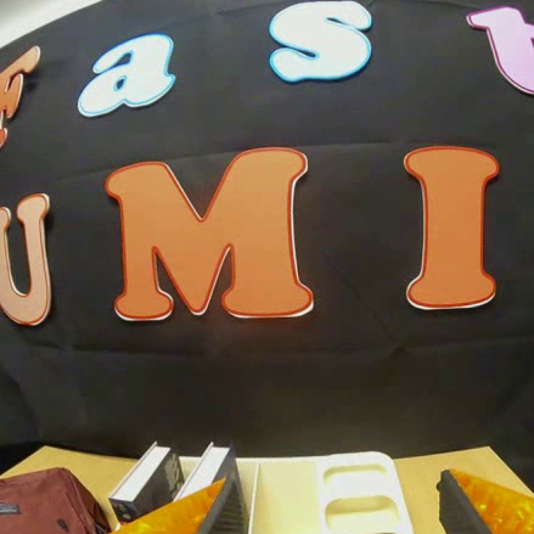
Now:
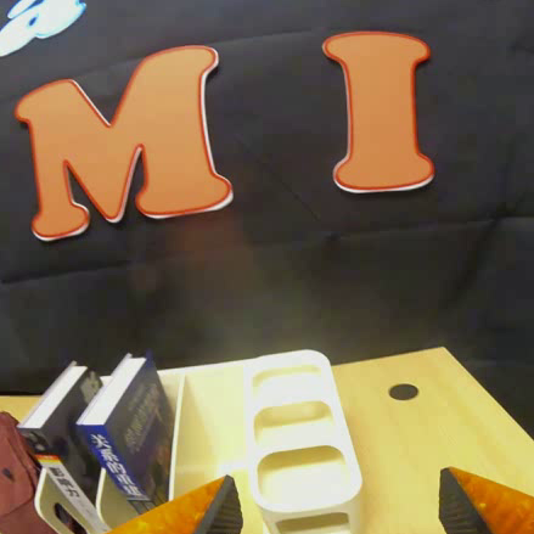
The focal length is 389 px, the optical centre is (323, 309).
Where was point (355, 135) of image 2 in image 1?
[429, 254]
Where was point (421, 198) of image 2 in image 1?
[482, 314]
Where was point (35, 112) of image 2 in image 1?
[126, 190]
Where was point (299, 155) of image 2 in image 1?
[377, 270]
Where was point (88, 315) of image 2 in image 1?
[160, 394]
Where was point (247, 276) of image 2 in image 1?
[318, 376]
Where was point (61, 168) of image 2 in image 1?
[149, 253]
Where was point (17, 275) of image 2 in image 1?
[91, 345]
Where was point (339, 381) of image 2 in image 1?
[402, 479]
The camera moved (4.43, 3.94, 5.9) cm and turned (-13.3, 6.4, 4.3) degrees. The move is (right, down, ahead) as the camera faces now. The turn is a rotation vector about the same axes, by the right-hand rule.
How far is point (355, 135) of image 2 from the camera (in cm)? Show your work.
Match in image 1: (429, 254)
Lens distortion: too large to triangulate
Estimated depth ≈ 52.3 cm
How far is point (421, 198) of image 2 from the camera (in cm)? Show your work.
Match in image 1: (482, 314)
Lens distortion: too large to triangulate
Estimated depth ≈ 59.7 cm
